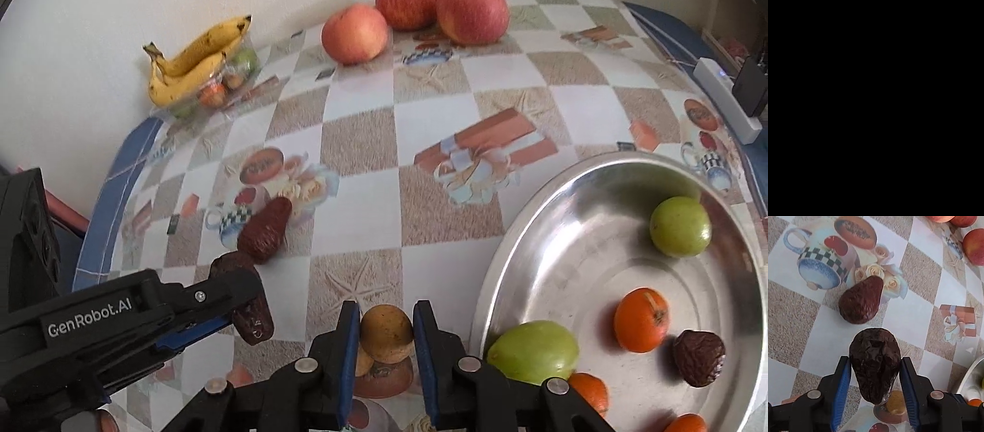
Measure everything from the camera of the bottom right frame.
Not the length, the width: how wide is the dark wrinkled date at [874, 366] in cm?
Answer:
3.2 centimeters.
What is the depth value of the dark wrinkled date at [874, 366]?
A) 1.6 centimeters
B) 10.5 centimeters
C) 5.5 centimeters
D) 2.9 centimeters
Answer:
B
